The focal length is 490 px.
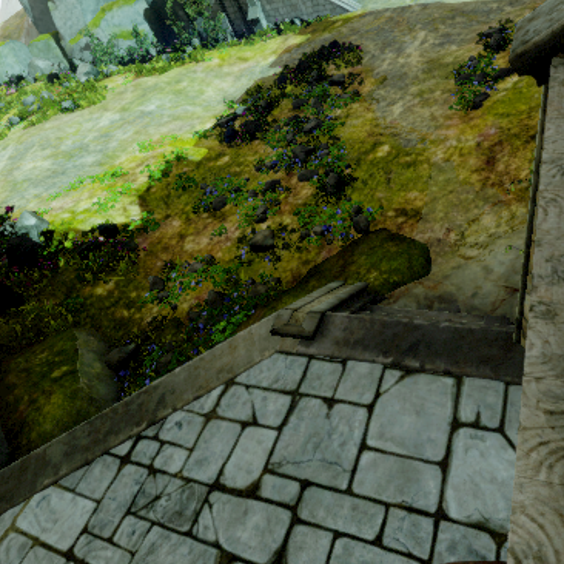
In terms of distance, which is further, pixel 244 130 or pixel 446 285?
pixel 244 130

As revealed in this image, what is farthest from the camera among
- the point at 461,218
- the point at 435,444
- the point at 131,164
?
the point at 131,164

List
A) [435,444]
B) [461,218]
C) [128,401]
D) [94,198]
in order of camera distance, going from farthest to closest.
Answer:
[94,198] > [461,218] > [128,401] > [435,444]

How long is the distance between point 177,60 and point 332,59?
7.75 metres

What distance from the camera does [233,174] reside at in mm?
13808

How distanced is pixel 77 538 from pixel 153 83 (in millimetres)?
17819

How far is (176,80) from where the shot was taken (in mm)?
19985

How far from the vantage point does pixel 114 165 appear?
1572 cm

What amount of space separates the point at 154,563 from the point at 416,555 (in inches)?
112

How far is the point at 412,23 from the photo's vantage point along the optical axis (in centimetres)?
1687

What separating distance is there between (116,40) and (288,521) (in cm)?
2685

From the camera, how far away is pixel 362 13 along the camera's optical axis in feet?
64.8

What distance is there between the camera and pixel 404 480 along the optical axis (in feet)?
17.9

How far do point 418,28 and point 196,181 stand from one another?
9.98 m

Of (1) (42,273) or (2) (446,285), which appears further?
(1) (42,273)

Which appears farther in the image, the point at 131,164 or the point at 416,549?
the point at 131,164

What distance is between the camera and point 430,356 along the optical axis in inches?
244

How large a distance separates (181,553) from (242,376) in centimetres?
210

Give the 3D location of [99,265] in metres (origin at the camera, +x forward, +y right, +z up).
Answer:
(11.75, -4.03, 0.48)

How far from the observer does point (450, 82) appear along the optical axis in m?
12.8

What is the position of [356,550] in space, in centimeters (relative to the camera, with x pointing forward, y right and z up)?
(523, 77, -255)

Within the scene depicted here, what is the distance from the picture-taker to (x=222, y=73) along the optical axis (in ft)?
65.6

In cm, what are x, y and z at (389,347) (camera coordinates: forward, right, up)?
(654, 143, -81)
